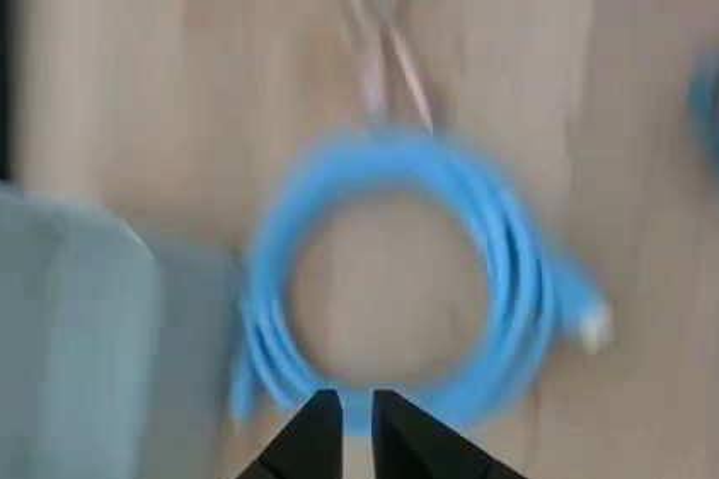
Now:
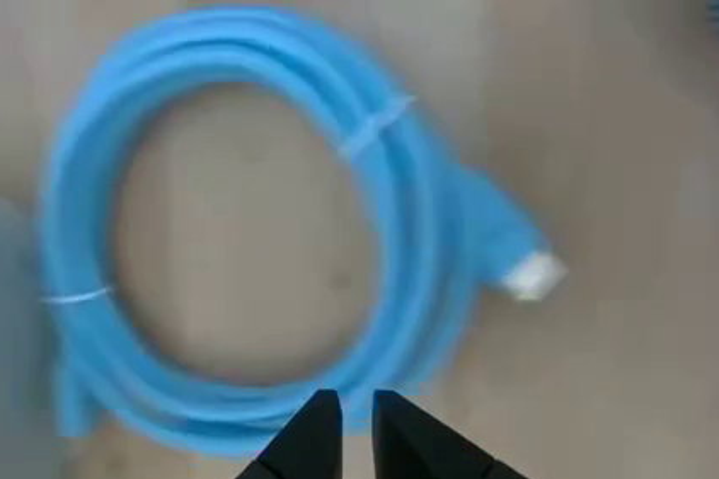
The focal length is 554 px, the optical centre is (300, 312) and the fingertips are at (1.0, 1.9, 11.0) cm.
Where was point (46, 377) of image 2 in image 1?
[227, 370]
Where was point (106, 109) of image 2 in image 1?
[307, 199]
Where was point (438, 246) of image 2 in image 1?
[532, 295]
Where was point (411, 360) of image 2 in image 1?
[508, 374]
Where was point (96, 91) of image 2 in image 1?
[301, 182]
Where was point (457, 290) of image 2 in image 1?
[542, 328]
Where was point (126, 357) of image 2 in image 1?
[286, 357]
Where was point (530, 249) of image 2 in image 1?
[595, 306]
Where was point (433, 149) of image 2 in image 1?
[535, 232]
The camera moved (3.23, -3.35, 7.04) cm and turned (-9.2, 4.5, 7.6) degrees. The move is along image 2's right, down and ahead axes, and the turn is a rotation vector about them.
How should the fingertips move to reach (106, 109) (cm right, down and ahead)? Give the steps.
Match in image 1: (307, 199)
Lens distortion: small
Without the rotation = (307, 199) rotated by (9.2, -4.5, -7.6) degrees = (241, 105)
Parallax in x = 241 - 106 = 135 px
Pixels from centre = 241 - 300 = -59 px
Depth = (focal length × move right - pixels from centre × move ahead) / parallax = (554 × 3.23 - (-59) × 7.04) / 135 = (1789.42 - (-415.36)) / 135 = 2204.78 / 135 = 16.3 cm
Right of the camera = (x - centre x) × depth / focal length = (106 - 300) × 16.3 / 554 = -5.7 cm
Down from the camera = (y - centre y) × depth / focal length = (109 - 312) × 16.3 / 554 = -6.0 cm
Offset = (right, down, depth) - fingertips = (-5.7, -6.0, 16.3) - (1.0, 1.9, 11.0) = (-6.7, -7.9, 5.3) cm
If I closed now, would that point be between the fingertips? no
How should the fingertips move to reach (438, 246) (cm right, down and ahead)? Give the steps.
Match in image 1: (532, 295)
Lens distortion: small
Without the rotation = (532, 295) rotated by (9.2, -4.5, -7.6) degrees = (477, 179)
Parallax in y = 179 - 246 = -67 px
Pixels from centre = 179 - 312 = -133 px
Depth = (focal length × move down - pixels from centre × move ahead) / parallax = (554 × (-3.35) - (-133) × 7.04) / (-67) = (-1855.9 - (-936.32)) / (-67) = -919.58 / (-67) = 13.7 cm
Right of the camera = (x - centre x) × depth / focal length = (438 - 300) × 13.7 / 554 = 3.4 cm
Down from the camera = (y - centre y) × depth / focal length = (246 - 312) × 13.7 / 554 = -1.6 cm
Offset = (right, down, depth) - fingertips = (3.4, -1.6, 13.7) - (1.0, 1.9, 11.0) = (2.4, -3.5, 2.7) cm
If I closed now, would that point be between the fingertips? no
